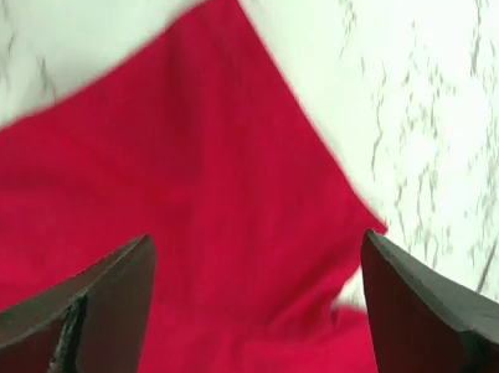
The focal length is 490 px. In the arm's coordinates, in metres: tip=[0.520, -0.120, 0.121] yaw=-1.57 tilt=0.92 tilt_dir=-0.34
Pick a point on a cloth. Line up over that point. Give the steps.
Cloth: at (193, 149)
Going straight down, the gripper lands at: (178, 219)
Offset right in the picture ≈ 0.007 m
Offset up in the picture ≈ 0.035 m
Picture right, in the arm's axes = (cos(yaw), sin(yaw)) = (cos(-1.57), sin(-1.57)) = (0.001, -1.000)
Picture up, in the arm's axes = (-sin(yaw), cos(yaw)) = (1.000, 0.001)
Move = offset right · picture right + offset up · picture up = 0.007 · (0.001, -1.000) + 0.035 · (1.000, 0.001) = (0.035, -0.007) m
New position = tip + move = (0.520, -0.120) + (0.035, -0.007) = (0.555, -0.127) m
Distance to move = √(0.035² + (-0.007)²) = 0.036 m
Already lined up (within 0.02 m)? 0.036 ≥ 0.02, so no
